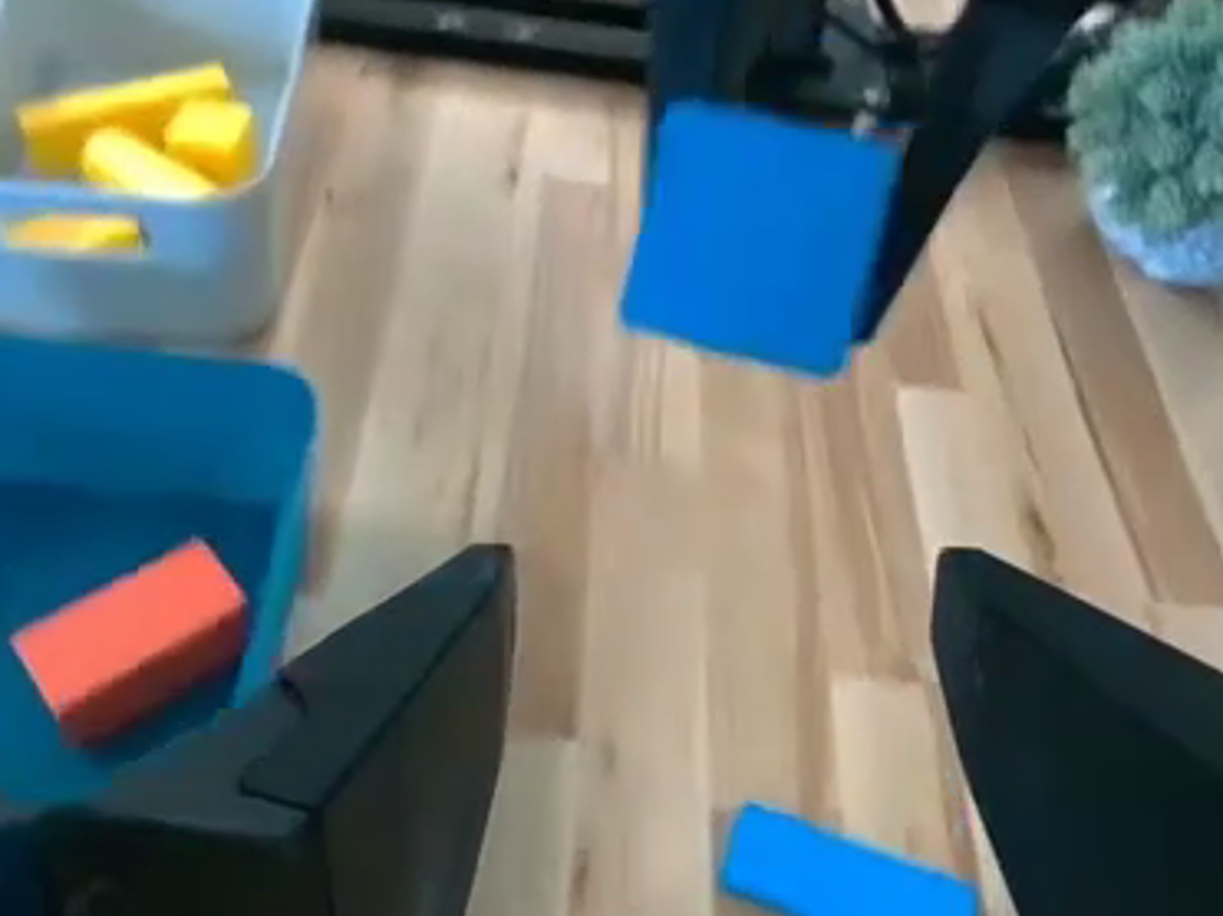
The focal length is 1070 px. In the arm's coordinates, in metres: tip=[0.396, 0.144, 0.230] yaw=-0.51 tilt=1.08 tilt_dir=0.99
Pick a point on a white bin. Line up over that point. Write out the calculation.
White bin: pixel (262, 242)
Where the gripper would land: below the image
Offset right in the image: about -0.136 m
Offset up in the image: about 0.260 m
Image right, in the arm's axes = (cos(yaw), sin(yaw)) = (cos(-0.51), sin(-0.51)) = (0.873, -0.488)
Image up, in the arm's axes = (-sin(yaw), cos(yaw)) = (0.488, 0.873)
Move = offset right * image right + offset up * image up = -0.136 * (0.873, -0.488) + 0.260 * (0.488, 0.873) = (0.008, 0.293) m
New position = tip + move = (0.396, 0.144) + (0.008, 0.293) = (0.404, 0.437) m
Length of the move = sqrt(0.008^2 + 0.293^2) = 0.293 m
Lined up already (within 0.02 m)? 0.293 >= 0.02, so no
